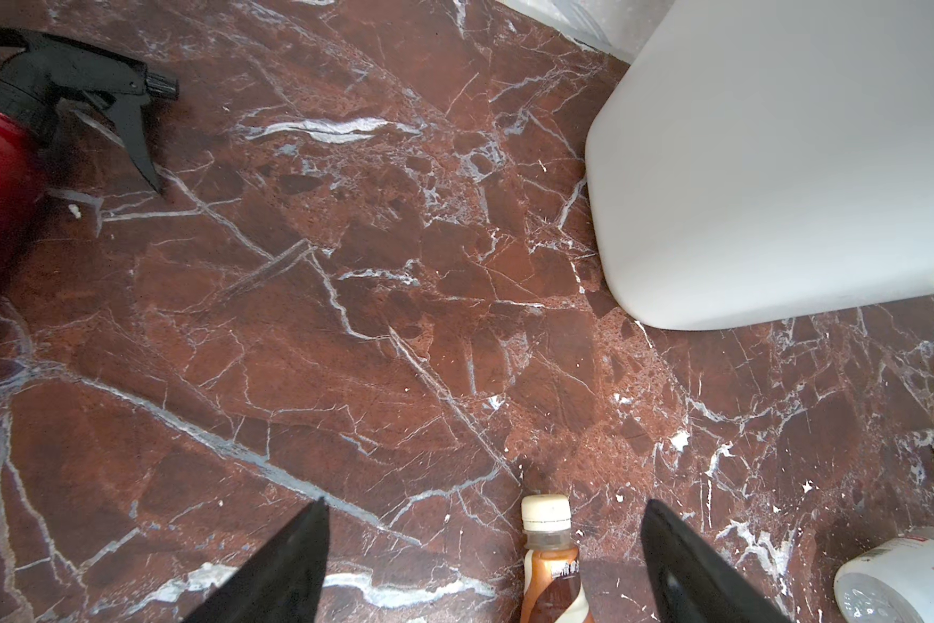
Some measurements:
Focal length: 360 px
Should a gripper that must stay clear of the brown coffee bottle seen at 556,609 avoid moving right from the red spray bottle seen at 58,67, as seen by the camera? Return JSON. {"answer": "yes"}
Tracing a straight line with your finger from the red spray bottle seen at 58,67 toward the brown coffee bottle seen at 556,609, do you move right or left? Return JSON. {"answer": "right"}
